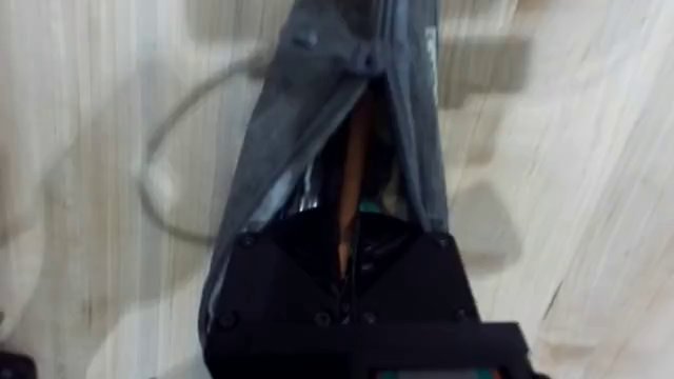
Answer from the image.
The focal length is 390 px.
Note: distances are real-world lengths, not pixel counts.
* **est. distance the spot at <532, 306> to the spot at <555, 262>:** 38 millimeters
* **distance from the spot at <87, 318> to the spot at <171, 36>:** 228 millimeters
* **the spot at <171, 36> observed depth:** 230 millimeters
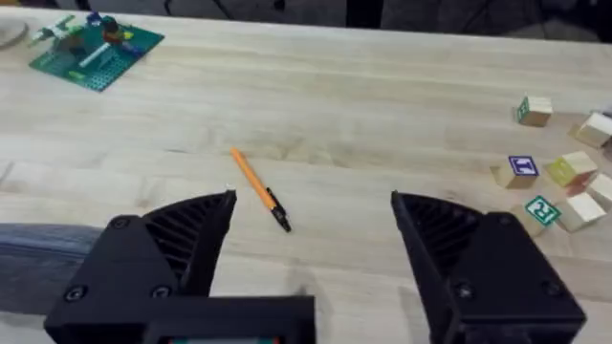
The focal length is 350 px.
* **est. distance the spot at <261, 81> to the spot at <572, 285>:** 479 millimeters
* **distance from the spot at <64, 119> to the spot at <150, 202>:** 218 millimeters
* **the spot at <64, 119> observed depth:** 517 millimeters
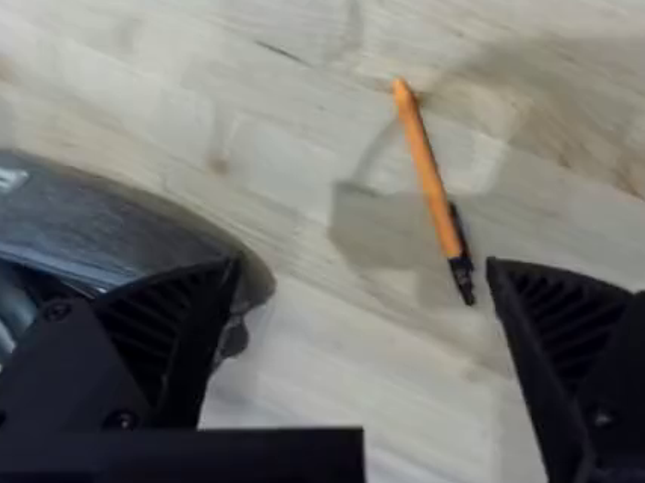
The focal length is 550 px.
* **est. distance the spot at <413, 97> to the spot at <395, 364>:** 177 millimeters
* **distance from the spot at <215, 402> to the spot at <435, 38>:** 297 millimeters
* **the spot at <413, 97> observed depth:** 326 millimeters
